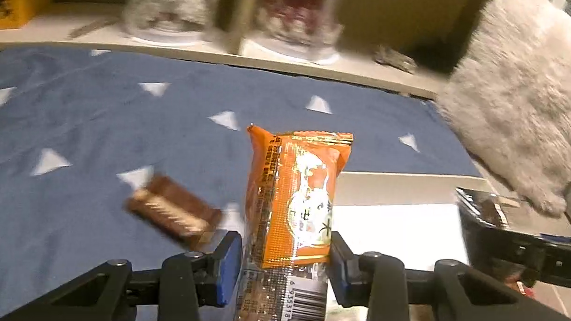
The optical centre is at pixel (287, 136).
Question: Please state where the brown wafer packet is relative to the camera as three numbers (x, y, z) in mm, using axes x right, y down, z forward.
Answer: (-115, 42, 318)

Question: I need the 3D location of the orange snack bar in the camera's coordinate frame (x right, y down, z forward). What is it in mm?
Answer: (5, 5, 150)

